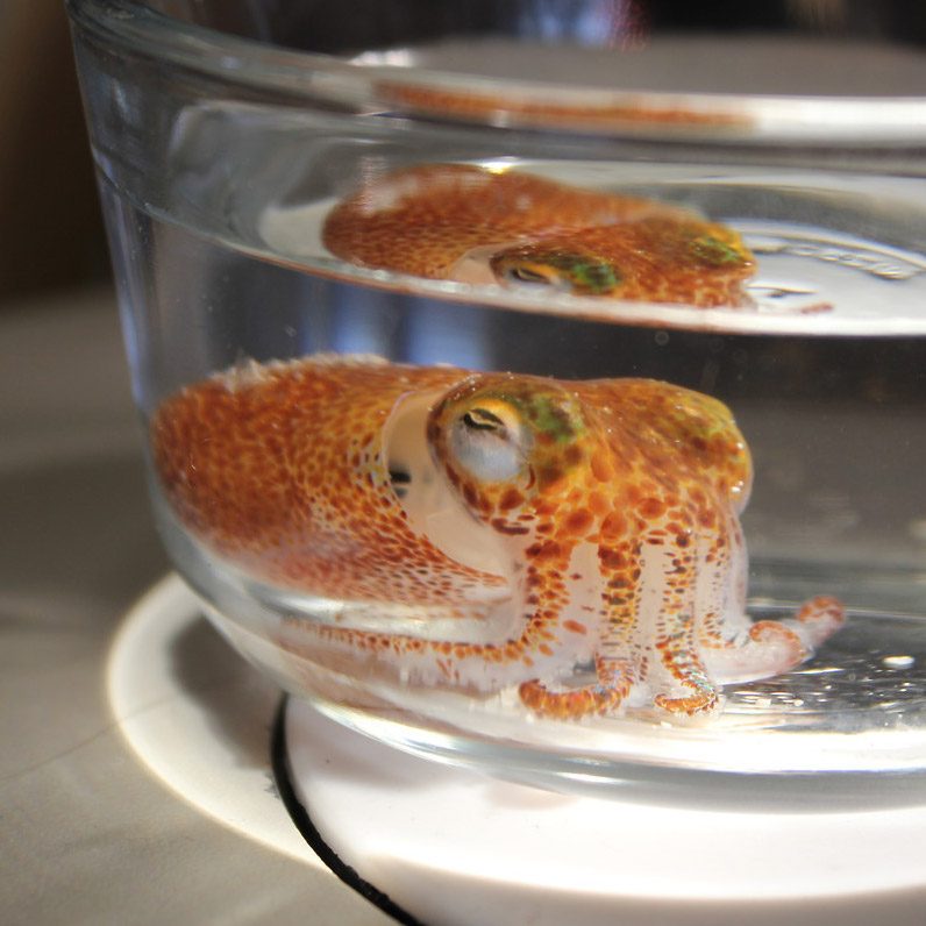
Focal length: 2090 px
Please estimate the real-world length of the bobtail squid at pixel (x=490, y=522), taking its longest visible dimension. 5.0 centimeters
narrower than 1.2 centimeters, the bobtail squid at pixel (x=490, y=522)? no
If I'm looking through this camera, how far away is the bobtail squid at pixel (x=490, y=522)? 14.6 centimeters
